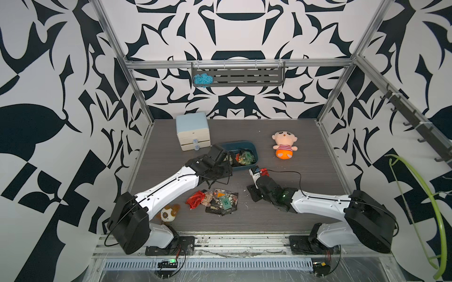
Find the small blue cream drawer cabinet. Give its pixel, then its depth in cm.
(192, 129), 96.7 cm
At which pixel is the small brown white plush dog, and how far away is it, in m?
(167, 214), 0.803 m
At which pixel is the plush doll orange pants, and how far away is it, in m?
(285, 140), 1.023 m
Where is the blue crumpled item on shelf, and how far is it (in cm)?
(203, 79), 92.0 cm
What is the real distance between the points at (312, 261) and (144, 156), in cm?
97.8
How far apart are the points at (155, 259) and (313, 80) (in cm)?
119.5
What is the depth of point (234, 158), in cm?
98.8
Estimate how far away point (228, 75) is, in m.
0.951
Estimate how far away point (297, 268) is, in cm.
70.4
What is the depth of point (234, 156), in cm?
100.6
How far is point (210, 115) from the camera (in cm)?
124.2
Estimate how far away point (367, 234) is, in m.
0.426
